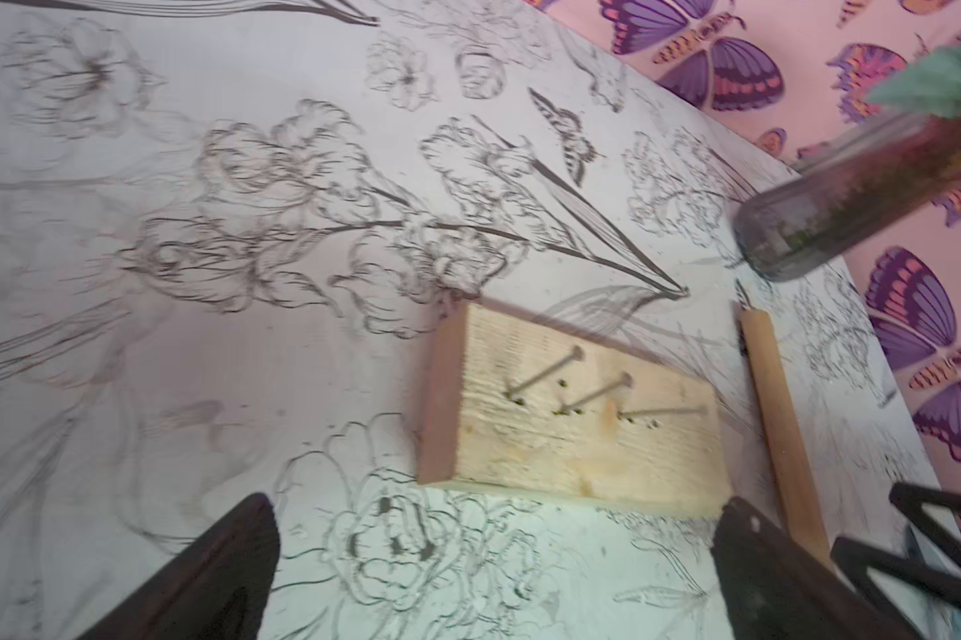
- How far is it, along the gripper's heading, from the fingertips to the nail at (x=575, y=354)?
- About 0.146 m
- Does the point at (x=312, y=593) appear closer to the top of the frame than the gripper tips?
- No
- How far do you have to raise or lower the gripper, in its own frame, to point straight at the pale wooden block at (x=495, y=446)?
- Down 0.075 m
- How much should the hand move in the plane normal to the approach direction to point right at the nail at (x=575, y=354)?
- Right 0.043 m / down 0.070 m
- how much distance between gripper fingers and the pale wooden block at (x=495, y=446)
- About 0.115 m
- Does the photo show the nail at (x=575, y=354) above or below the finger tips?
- Above
